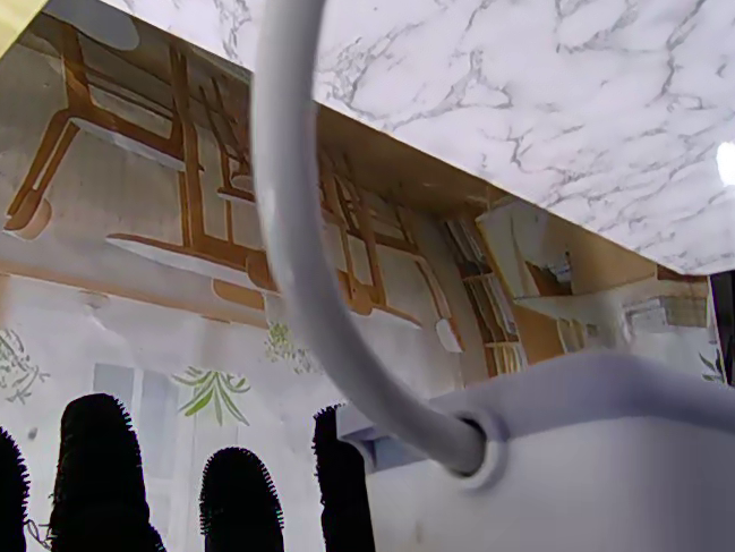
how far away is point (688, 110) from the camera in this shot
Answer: 528mm
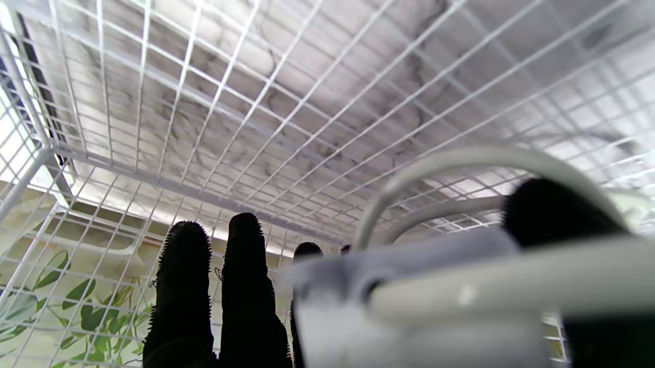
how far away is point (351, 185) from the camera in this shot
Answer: 203mm
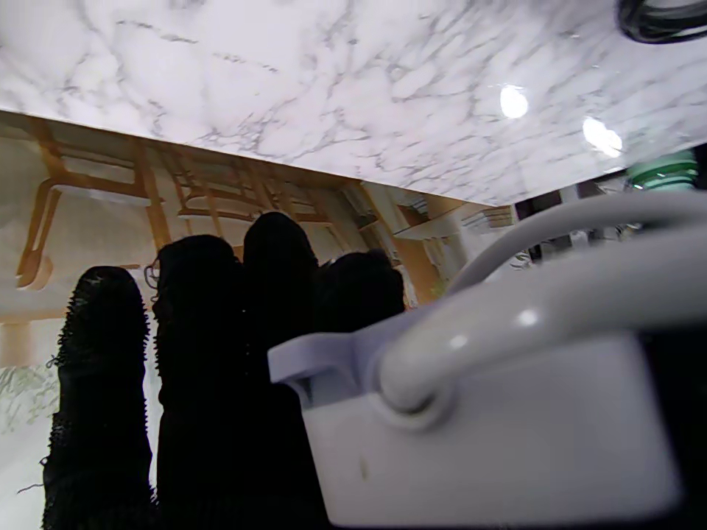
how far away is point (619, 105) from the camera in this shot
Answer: 492mm
